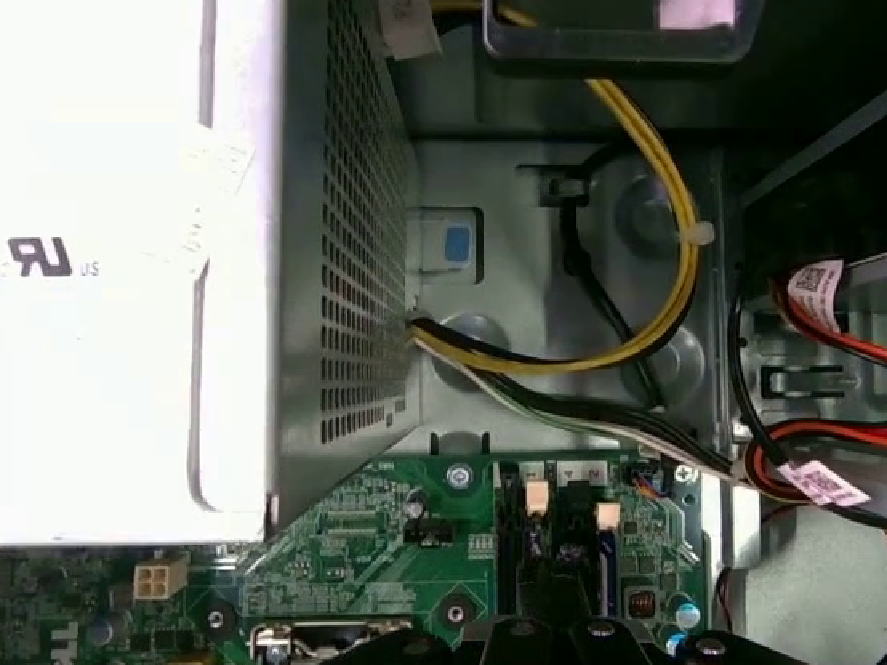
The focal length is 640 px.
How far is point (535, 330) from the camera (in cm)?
22.0
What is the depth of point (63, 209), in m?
0.064
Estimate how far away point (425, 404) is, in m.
0.216
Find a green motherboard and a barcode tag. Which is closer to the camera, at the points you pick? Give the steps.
Green motherboard: at (125, 630), depth ≈ 19.6 cm
Barcode tag: at (812, 287), depth ≈ 15.5 cm
Depths: 15.5 < 19.6
Closer: barcode tag
